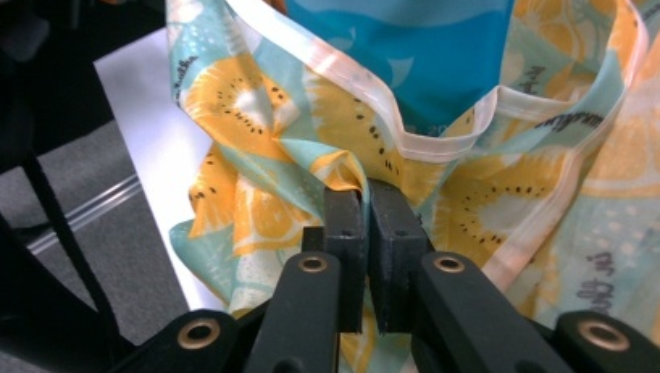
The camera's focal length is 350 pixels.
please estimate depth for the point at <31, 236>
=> Close to 104.6 centimetres.
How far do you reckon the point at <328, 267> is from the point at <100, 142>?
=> Estimated: 149.6 centimetres.
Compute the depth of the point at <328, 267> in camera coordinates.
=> Around 6.8 centimetres.
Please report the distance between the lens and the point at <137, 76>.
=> 24.4 centimetres, roughly.
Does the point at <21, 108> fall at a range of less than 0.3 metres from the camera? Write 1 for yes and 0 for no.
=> 1
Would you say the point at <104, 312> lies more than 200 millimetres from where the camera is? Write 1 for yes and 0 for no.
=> 1
